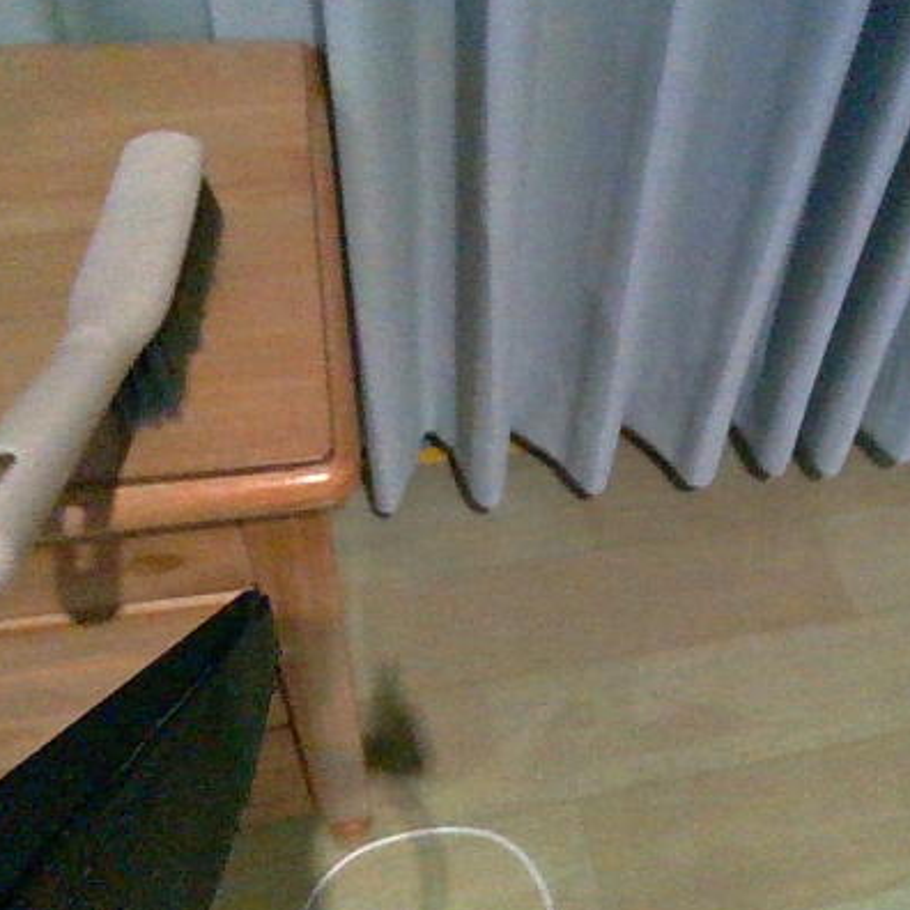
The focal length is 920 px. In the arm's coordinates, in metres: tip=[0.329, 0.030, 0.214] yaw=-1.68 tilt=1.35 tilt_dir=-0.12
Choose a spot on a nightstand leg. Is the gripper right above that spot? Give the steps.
Nightstand leg: pixel (311, 665)
Spot straight below the gripper: below the picture
Error right in the picture ≈ -0.130 m
Error up in the picture ≈ 0.219 m
Picture right, in the arm's axes = (cos(yaw), sin(yaw)) = (cos(-1.68), sin(-1.68)) = (-0.109, -0.994)
Picture up, in the arm's axes = (-sin(yaw), cos(yaw)) = (0.994, -0.109)
Move = error right * picture right + error up * picture up = -0.130 * (-0.109, -0.994) + 0.219 * (0.994, -0.109) = (0.232, 0.105) m
Target = tip + move = (0.329, 0.030) + (0.232, 0.105) = (0.561, 0.135) m
Length of the move = sqrt(0.232^2 + 0.105^2) = 0.255 m
Lined up (within 0.02 m)? 0.255 >= 0.02, so no
